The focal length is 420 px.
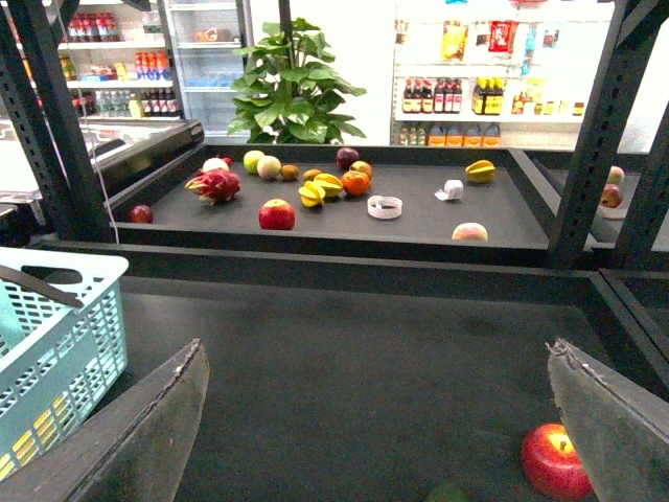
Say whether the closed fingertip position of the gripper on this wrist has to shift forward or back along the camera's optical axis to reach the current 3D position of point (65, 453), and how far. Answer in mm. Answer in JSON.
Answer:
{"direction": "back", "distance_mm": 33}

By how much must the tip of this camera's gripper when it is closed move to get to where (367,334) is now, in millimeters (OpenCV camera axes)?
(50, 115, 637)

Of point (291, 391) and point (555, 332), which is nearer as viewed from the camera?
point (291, 391)

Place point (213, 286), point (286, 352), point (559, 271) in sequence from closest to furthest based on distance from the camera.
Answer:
point (286, 352) → point (559, 271) → point (213, 286)

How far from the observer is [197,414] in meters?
0.093

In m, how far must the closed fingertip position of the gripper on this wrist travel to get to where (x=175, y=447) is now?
0.046

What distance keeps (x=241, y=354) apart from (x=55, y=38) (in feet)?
2.470

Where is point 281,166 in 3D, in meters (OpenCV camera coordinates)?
(-0.181, -0.304, 1.413)

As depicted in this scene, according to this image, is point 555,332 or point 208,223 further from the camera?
point 208,223

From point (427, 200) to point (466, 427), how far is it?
2.557 ft

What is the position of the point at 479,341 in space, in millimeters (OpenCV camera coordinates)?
(249, 147, 715)

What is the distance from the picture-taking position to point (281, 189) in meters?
1.329

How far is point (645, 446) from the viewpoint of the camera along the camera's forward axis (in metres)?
0.072

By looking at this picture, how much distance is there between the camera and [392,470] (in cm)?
52.1

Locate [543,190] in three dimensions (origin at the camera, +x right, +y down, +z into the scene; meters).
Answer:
(0.558, -0.175, 1.109)

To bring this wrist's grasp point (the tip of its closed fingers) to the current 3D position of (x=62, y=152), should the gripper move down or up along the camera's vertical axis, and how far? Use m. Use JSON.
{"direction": "up", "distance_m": 0.239}

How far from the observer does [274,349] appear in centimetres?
70.9

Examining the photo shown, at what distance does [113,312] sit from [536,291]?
2.376 ft

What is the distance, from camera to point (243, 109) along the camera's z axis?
220.6cm

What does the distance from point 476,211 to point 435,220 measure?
5.18 inches

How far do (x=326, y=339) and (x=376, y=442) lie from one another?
0.215 meters

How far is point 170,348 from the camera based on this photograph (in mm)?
715

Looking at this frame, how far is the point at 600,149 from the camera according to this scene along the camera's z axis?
678 millimetres

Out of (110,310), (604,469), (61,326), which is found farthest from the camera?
(110,310)

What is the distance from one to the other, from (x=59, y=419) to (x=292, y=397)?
30.0 centimetres

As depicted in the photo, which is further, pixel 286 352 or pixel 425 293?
pixel 425 293

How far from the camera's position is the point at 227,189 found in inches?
48.18
